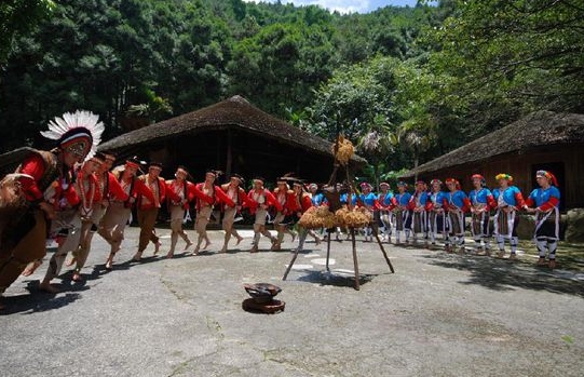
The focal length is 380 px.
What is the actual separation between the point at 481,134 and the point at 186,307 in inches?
1183

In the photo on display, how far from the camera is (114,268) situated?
6746mm

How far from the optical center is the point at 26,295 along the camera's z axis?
475 cm

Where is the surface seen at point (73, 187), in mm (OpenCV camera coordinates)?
(-3036, -15, 5208)

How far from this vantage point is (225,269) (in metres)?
6.78

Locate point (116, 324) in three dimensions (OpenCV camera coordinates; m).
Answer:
(-1.76, 1.36, 3.74)

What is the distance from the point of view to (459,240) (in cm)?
1060

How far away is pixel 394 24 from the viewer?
63.3 meters

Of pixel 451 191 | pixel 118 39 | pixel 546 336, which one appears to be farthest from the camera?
pixel 118 39

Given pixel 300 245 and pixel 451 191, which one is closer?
pixel 300 245

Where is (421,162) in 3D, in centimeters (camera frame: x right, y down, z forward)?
(1241, -249, 3694)

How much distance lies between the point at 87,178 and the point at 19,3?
6162 millimetres

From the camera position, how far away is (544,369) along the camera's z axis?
308cm

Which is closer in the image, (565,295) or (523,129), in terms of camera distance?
(565,295)

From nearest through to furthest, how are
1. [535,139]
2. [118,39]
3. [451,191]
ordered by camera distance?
[451,191] → [535,139] → [118,39]

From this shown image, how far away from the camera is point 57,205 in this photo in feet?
16.2

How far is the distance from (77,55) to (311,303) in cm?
3711

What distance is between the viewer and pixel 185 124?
51.6 ft

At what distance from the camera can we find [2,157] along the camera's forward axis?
739 inches

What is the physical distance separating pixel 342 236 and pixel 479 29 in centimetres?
794

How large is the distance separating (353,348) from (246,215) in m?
14.6

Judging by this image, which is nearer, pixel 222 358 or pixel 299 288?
pixel 222 358

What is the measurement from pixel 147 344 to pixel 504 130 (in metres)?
22.3
